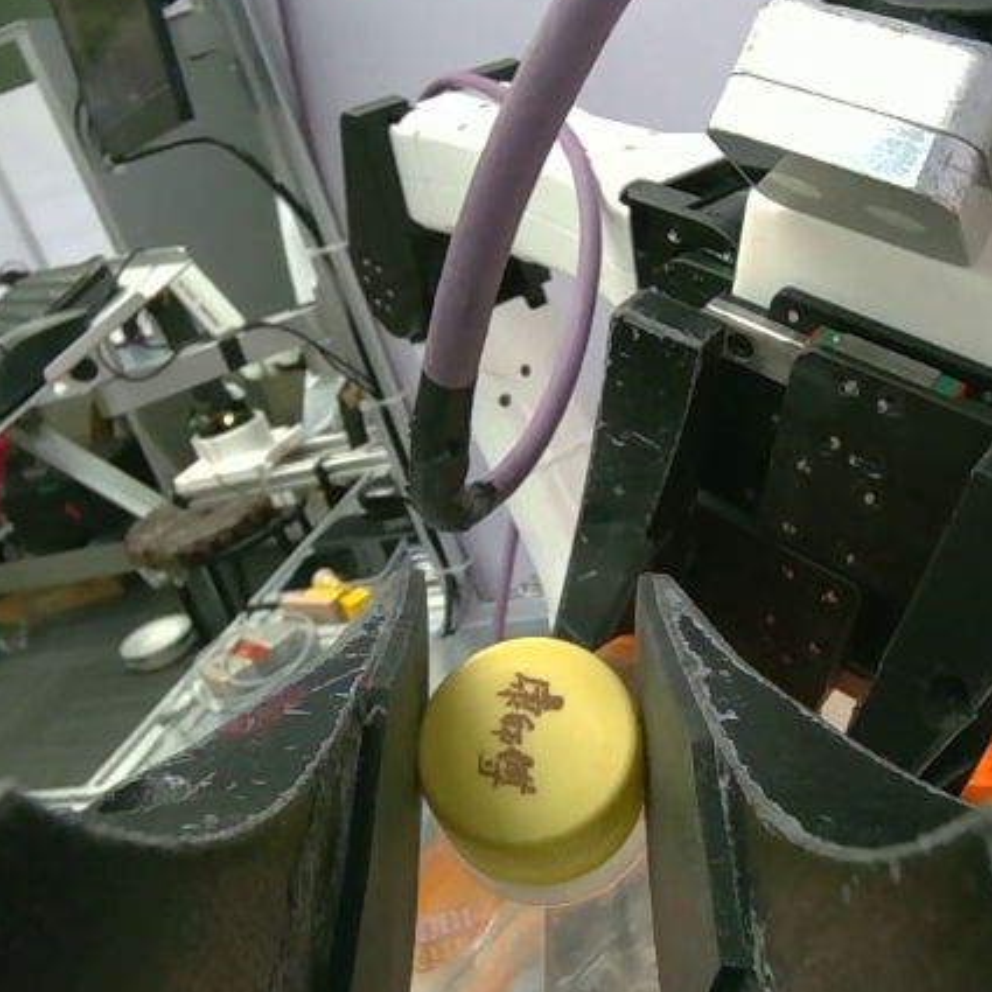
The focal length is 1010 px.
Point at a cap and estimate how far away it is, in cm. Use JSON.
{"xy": [531, 771], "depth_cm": 11.7}
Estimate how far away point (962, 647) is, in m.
0.17
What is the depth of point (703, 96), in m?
0.73
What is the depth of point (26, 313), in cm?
70.2
